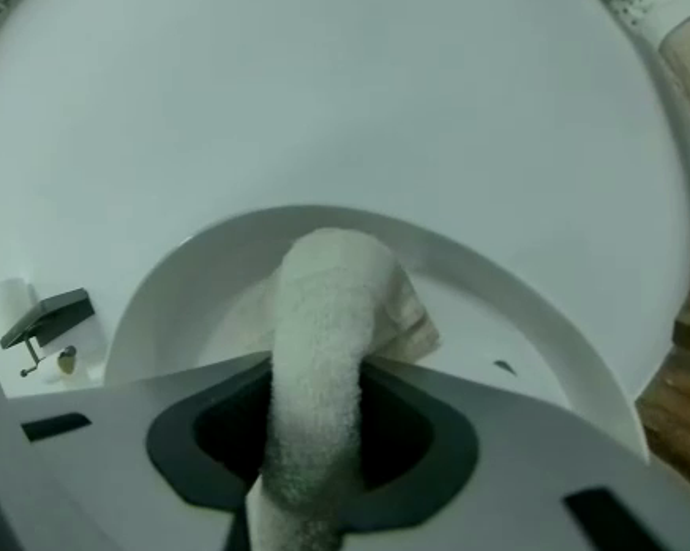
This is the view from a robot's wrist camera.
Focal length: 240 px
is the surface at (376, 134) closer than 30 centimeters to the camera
yes

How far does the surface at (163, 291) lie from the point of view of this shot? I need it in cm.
approximately 12.0 centimeters

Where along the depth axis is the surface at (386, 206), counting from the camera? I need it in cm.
approximately 24.0 centimeters

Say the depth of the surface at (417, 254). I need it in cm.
approximately 13.9 centimeters

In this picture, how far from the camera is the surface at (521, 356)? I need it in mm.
approximately 143 millimeters

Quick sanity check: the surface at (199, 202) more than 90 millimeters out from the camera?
yes

